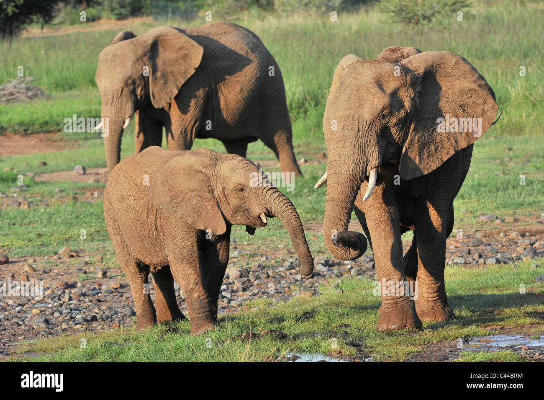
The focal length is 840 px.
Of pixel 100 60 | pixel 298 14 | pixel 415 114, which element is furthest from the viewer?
pixel 298 14

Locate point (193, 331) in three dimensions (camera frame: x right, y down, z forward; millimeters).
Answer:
(-676, 1136, 7207)

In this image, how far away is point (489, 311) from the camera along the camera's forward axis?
7.77 metres

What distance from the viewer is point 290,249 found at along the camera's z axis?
35.8 ft

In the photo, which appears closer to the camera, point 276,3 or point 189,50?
point 189,50

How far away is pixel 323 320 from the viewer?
25.0 ft

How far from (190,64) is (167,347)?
5931 millimetres

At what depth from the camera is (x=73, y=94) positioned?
2275 centimetres

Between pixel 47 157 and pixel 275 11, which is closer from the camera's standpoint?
pixel 47 157

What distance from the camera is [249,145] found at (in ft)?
60.8

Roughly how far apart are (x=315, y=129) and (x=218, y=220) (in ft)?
38.7

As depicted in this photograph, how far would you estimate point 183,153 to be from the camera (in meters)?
7.46

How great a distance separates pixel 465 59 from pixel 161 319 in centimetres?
368

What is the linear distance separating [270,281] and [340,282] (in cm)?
82

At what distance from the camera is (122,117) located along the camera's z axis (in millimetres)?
11258

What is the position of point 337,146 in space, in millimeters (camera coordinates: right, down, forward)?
(510, -411, 6469)

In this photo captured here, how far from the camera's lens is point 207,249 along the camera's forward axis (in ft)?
24.7

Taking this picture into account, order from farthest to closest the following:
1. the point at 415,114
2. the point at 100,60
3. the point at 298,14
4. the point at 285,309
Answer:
the point at 298,14
the point at 100,60
the point at 285,309
the point at 415,114

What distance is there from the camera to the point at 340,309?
8.03 m

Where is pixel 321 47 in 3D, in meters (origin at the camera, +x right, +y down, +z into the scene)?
(1.23, -3.82, 20.92)

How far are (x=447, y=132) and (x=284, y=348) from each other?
224 cm

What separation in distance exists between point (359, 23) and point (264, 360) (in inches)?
775

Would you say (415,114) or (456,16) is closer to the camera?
(415,114)
